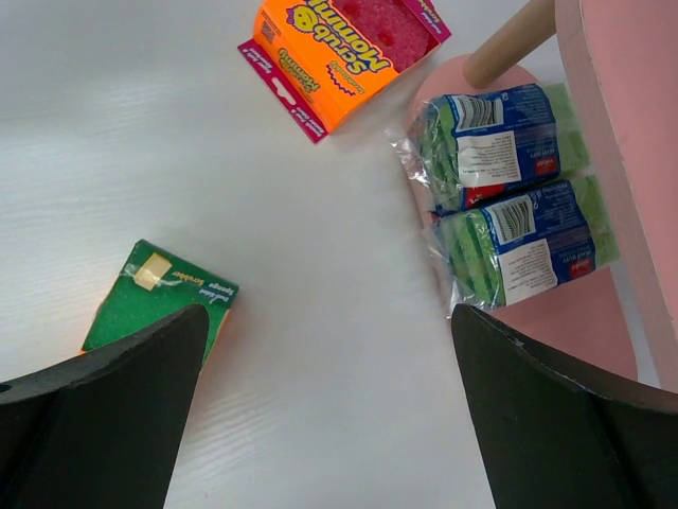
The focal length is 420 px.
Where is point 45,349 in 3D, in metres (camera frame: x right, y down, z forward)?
(-0.196, 0.061, 0.273)

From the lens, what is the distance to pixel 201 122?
12.65 inches

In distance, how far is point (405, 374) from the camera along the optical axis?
1.155 ft

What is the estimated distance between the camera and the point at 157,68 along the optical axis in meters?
0.315

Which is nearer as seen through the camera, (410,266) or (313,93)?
(313,93)

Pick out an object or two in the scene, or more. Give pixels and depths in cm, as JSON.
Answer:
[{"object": "shelf", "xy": [625, 95], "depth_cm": 19.4}]

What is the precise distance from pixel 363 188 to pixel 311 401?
0.593 feet

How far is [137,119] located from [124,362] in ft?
0.885

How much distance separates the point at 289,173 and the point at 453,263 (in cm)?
14.9

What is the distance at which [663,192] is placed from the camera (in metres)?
0.195

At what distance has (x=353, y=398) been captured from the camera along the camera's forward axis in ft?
1.101

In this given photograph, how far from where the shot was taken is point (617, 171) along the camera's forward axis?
19.4 cm

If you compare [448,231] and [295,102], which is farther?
[295,102]

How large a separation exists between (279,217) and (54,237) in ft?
0.515

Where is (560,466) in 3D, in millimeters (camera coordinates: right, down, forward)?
(43, 41, 80)

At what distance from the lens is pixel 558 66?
1.466ft

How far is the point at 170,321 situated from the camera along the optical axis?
12.0 cm

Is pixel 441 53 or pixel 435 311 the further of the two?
pixel 441 53
